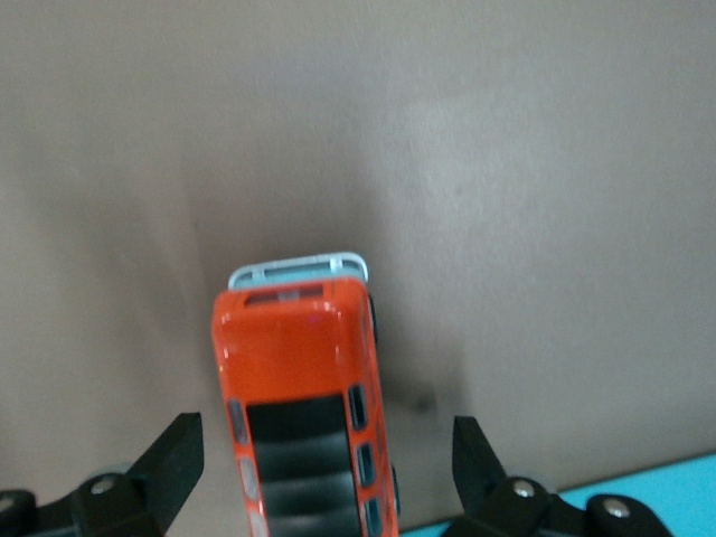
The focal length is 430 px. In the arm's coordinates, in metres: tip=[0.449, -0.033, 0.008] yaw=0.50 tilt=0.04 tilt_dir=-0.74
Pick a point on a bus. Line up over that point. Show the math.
Bus: at (304, 404)
Where the gripper would land: (332, 427)
Offset right in the image ≈ -0.005 m
Offset up in the image ≈ 0.029 m
Image right, in the arm's axes = (cos(yaw), sin(yaw)) = (cos(0.50), sin(0.50)) = (0.878, 0.479)
Image up, in the arm's axes = (-sin(yaw), cos(yaw)) = (-0.479, 0.878)
Move = offset right · image right + offset up · image up = -0.005 · (0.878, 0.479) + 0.029 · (-0.479, 0.878) = (-0.018, 0.023) m
Target = tip + move = (0.449, -0.033) + (-0.018, 0.023) = (0.431, -0.010) m
Distance to move = √((-0.018)² + 0.023²) = 0.029 m
Already lined up (within 0.02 m)? 0.029 ≥ 0.02, so no
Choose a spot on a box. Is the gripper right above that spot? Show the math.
Box: at (669, 490)
Where the gripper would land: (332, 427)
Offset right in the image ≈ 0.136 m
Offset up in the image ≈ -0.032 m
Image right, in the arm's axes = (cos(yaw), sin(yaw)) = (cos(0.50), sin(0.50)) = (0.878, 0.479)
Image up, in the arm's axes = (-sin(yaw), cos(yaw)) = (-0.479, 0.878)
Move = offset right · image right + offset up · image up = 0.136 · (0.878, 0.479) + (-0.032) · (-0.479, 0.878) = (0.135, 0.037) m
Target = tip + move = (0.449, -0.033) + (0.135, 0.037) = (0.584, 0.004) m
Distance to move = √(0.135² + 0.037²) = 0.140 m
Lined up (within 0.02 m)? 0.140 ≥ 0.02, so no
